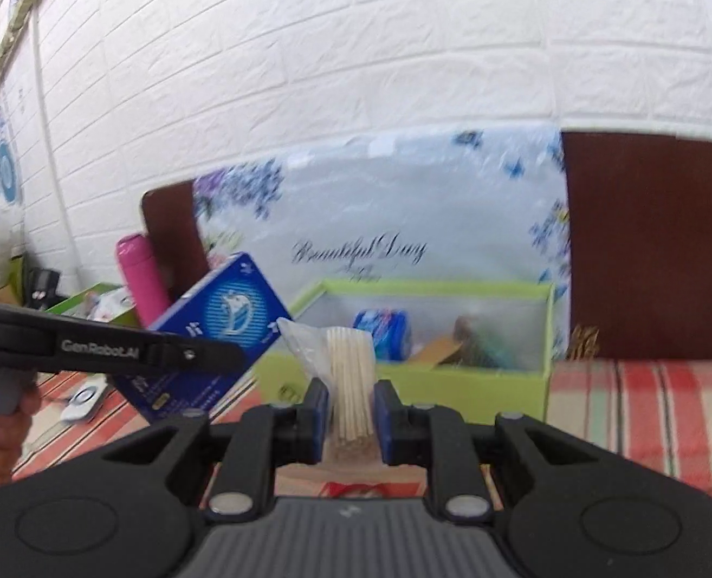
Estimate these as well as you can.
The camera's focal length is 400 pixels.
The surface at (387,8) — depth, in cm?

36.0 cm

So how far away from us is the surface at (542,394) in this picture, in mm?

259 mm

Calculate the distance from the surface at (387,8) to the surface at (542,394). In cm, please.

40.5 cm

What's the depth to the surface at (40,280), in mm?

761 mm

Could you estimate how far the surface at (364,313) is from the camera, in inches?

18.0 in

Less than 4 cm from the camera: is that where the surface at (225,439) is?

no

